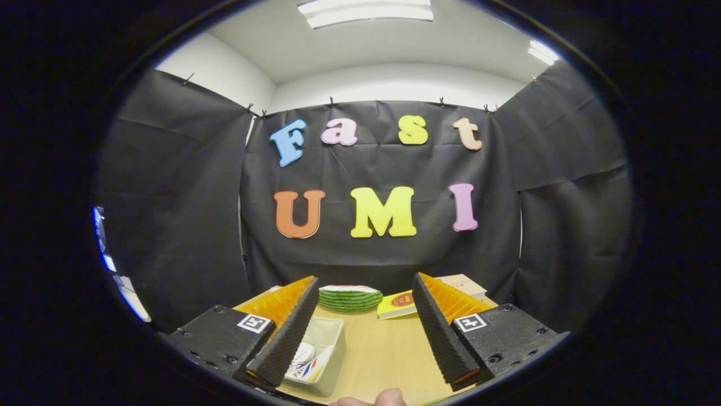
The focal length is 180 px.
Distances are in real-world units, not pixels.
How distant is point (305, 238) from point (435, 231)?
27.49 inches

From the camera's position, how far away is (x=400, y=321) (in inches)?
22.42

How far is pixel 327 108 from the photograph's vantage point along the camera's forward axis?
3.393 ft

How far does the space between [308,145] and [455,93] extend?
3.960 feet

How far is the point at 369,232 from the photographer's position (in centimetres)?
93.2

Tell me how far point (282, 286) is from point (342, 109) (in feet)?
4.399

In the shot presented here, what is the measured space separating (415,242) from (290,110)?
1285 mm

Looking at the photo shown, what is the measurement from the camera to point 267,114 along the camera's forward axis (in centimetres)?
119.7

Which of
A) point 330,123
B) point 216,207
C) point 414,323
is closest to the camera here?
point 414,323

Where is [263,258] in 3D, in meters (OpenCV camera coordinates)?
(-0.631, 0.379, 0.946)

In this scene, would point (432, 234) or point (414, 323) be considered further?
point (432, 234)

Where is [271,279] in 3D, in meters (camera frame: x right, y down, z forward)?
(-0.585, 0.536, 0.929)

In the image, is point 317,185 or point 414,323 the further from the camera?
point 317,185

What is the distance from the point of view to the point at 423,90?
3.507ft

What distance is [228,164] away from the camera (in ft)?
2.855

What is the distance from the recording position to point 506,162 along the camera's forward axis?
2.665ft

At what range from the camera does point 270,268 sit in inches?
37.12
